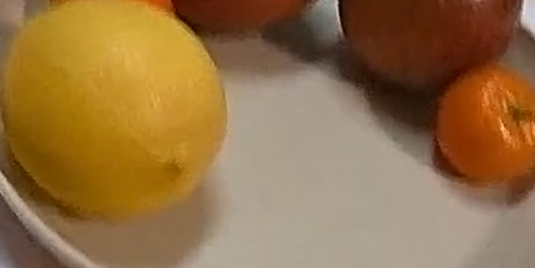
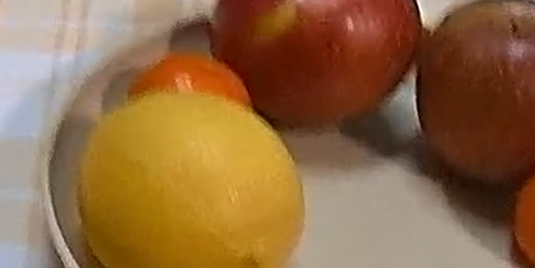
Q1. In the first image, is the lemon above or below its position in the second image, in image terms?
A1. above

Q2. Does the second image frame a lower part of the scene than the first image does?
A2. no

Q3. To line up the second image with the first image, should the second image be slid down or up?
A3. up

